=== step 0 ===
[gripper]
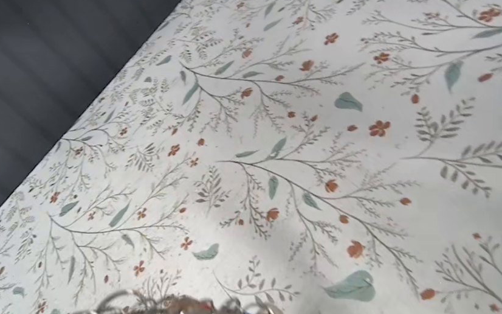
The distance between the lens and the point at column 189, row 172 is 0.436 m.
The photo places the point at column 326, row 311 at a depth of 0.283 m.
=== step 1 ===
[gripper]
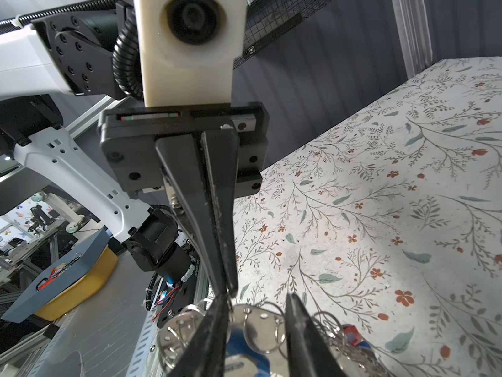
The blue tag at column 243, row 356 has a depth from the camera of 0.099 m.
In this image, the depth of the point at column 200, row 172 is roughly 0.112 m.
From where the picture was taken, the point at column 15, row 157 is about 0.324 m away.
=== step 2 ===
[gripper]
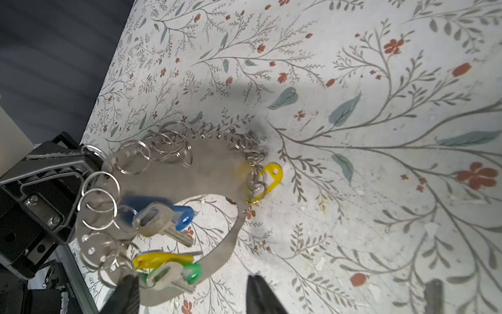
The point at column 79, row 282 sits 0.432 m from the camera.
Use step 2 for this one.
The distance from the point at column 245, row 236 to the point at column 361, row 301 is 0.103 m.
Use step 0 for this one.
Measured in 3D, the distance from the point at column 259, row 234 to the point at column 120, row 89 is 0.416 m.
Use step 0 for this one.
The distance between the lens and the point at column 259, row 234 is 0.345 m.
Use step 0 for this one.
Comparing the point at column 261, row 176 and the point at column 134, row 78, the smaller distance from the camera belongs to the point at column 261, row 176.
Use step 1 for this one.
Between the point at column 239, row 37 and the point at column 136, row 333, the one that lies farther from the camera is the point at column 136, row 333.
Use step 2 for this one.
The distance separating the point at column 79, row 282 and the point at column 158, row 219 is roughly 0.413 m.
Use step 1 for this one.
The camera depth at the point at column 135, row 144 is 0.117 m.
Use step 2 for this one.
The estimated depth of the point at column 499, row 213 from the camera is 0.184 m.
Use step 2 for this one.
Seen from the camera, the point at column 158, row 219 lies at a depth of 0.157 m.
